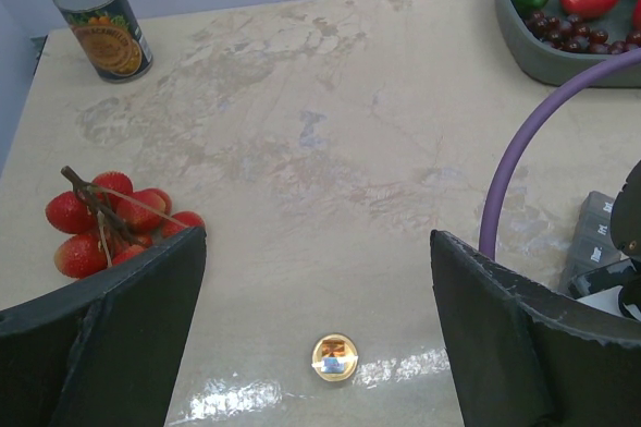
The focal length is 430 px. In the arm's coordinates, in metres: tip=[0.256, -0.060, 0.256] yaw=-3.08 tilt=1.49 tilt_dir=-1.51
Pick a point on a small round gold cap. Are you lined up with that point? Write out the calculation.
Small round gold cap: pixel (334, 358)
Spot straight below the gripper: (337, 378)
Error right in the picture ≈ -0.002 m
Error up in the picture ≈ 0.013 m
Picture right, in the arm's axes = (cos(yaw), sin(yaw)) = (cos(-3.08), sin(-3.08)) = (-0.998, -0.062)
Picture up, in the arm's axes = (-sin(yaw), cos(yaw)) = (0.062, -0.998)
Move = error right * picture right + error up * picture up = -0.002 * (-0.998, -0.062) + 0.013 * (0.062, -0.998) = (0.003, -0.013) m
New position = tip + move = (0.256, -0.060) + (0.003, -0.013) = (0.259, -0.073) m
Length of the move = sqrt(0.003^2 + (-0.013)^2) = 0.013 m
Lined up (within 0.02 m)? 0.013 < 0.02, so yes
